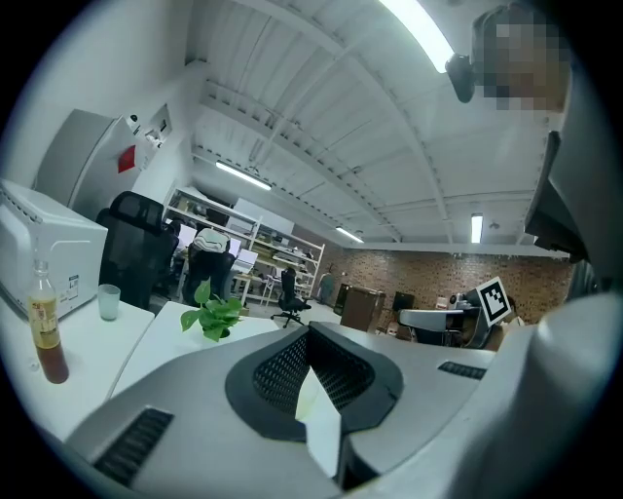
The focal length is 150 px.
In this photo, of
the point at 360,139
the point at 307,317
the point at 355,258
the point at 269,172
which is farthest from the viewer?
the point at 355,258

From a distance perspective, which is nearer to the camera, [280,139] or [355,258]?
[280,139]

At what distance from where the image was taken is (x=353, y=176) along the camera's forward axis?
2431 mm

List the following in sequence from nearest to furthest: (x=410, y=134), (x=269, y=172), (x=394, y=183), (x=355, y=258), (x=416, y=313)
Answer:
(x=416, y=313), (x=410, y=134), (x=394, y=183), (x=269, y=172), (x=355, y=258)

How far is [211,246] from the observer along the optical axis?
1.19 meters

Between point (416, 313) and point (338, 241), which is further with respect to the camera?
point (338, 241)

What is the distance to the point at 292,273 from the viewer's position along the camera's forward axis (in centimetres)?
262.1

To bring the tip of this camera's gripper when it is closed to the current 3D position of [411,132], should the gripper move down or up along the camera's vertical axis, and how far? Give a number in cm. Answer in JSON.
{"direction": "up", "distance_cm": 126.8}

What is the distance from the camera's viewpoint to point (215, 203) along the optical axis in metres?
2.73

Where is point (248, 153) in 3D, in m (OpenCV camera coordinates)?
(-1.226, -1.867, 2.485)

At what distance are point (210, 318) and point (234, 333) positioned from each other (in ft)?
0.77

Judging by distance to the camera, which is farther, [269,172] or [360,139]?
[269,172]

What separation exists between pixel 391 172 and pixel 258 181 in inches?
94.80

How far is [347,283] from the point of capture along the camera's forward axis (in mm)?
5241

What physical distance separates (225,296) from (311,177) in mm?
2604

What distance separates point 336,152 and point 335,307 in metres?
4.50

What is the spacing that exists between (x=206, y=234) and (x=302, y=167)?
2.12 m

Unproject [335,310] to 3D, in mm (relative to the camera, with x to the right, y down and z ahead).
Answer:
(829, 2125, 4761)

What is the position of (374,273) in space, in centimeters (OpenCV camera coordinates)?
(206.7, 82.6, 455.8)

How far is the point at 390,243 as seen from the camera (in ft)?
14.29

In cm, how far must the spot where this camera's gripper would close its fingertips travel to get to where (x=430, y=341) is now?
22.0

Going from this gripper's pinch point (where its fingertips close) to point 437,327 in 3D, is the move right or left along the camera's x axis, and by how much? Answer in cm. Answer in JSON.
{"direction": "right", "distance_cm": 18.1}

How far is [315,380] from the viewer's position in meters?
0.41

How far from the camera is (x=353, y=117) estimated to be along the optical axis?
1.38 m

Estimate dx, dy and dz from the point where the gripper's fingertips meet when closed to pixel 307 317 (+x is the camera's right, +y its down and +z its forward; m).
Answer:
(-0.103, 1.642, 3.301)

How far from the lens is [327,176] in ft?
7.96

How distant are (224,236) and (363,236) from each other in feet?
15.42
